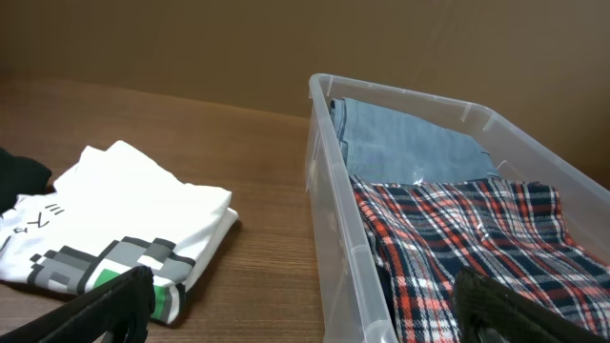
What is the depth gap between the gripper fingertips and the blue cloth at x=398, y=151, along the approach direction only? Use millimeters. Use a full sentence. Ignoring sideways offset, the blue cloth at x=398, y=151 is ahead of the fingertips along the tool axis by 277 mm.
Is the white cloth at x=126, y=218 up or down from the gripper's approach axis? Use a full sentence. In the tool frame, the vertical direction toward the white cloth at x=126, y=218 is down.
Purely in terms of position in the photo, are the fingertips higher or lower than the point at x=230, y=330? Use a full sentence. The fingertips are higher in the photo.
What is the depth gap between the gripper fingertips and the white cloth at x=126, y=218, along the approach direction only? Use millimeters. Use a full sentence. Ignoring sideways offset, the white cloth at x=126, y=218 is ahead of the fingertips along the tool axis by 157 mm.
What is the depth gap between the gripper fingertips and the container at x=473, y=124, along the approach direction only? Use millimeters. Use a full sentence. Ignoring sideways offset, the container at x=473, y=124 is ahead of the fingertips along the tool axis by 368 mm.
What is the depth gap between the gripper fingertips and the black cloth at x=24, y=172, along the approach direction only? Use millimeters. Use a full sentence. Ignoring sideways offset, the black cloth at x=24, y=172 is ahead of the fingertips along the tool axis by 197 mm.
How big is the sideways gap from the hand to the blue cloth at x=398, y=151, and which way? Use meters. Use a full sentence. With respect to the gripper tips, the lateral displacement of the blue cloth at x=398, y=151 is 0.113 m to the right.
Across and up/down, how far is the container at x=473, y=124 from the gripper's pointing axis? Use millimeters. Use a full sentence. To center the container at x=473, y=124 on the tool axis, the gripper moves 247 mm to the right and 63 mm down.
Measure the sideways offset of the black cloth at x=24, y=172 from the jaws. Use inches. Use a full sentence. The lateral move that lines the hand up with the black cloth at x=24, y=172 is 10.8 in to the left.
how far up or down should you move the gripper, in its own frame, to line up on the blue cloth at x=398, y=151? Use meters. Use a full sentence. The TCP, moving up or down in gripper coordinates to center on the blue cloth at x=398, y=151, needs to go 0.069 m down.
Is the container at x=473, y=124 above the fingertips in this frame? Yes.
